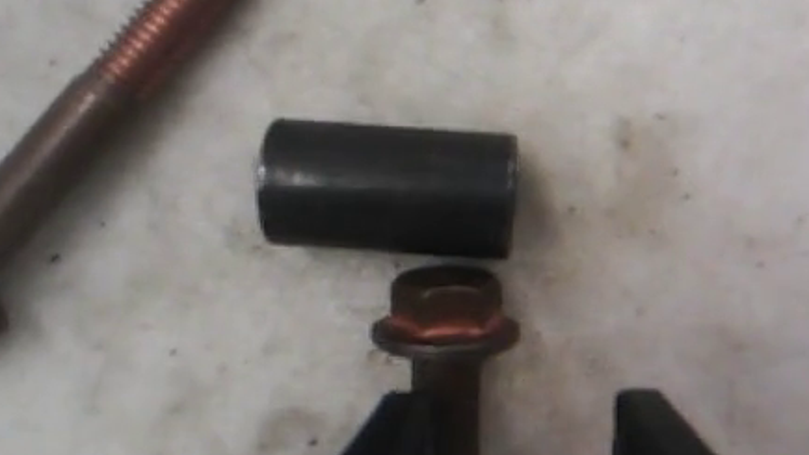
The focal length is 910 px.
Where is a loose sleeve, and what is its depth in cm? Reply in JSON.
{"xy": [387, 188], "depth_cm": 11.9}
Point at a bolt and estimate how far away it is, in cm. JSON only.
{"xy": [450, 415], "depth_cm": 12.4}
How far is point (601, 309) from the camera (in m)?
0.135
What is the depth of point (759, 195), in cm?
13.4
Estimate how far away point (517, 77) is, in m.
0.133
